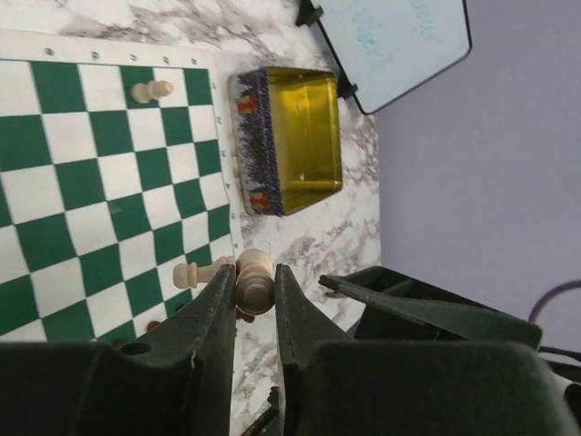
Operator: How far away does the point at (320, 158) sit from the point where this was shot, in mm?
Robot: The distance from the camera to the point at (320, 158) is 592 millimetres.
Operator: How far is the point at (65, 252) from me, looking through this camera, in mm?
Robot: The camera sees the point at (65, 252) at a depth of 300 millimetres.
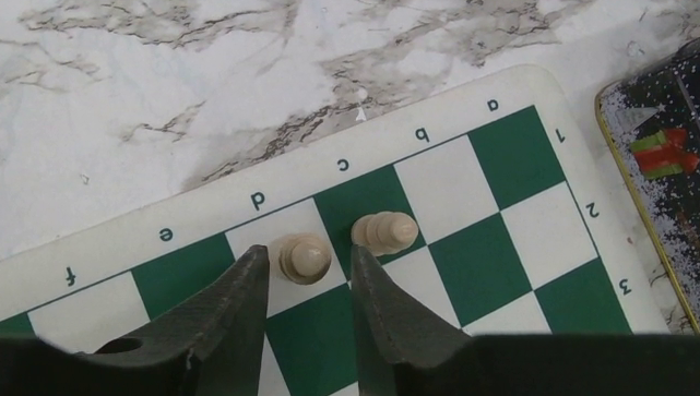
Operator: How far away does the point at (607, 240) sit from the point where this was shot, in mm?
Robot: The distance from the camera to the point at (607, 240) is 218 millimetres.
Operator: How far is the point at (638, 150) from me, looking through this camera, in mm?
Robot: The camera sees the point at (638, 150) at a depth of 213 millimetres.
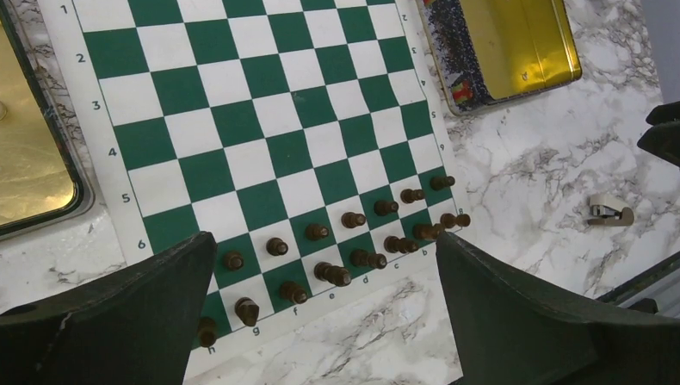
Operator: How far away does the point at (606, 117) sit from the point where this was shot, in mm?
Robot: The distance from the camera to the point at (606, 117) is 548 millimetres.
Operator: How far is the point at (639, 14) from me, looking through this camera, in mm?
Robot: The camera sees the point at (639, 14) at a depth of 611 millimetres.
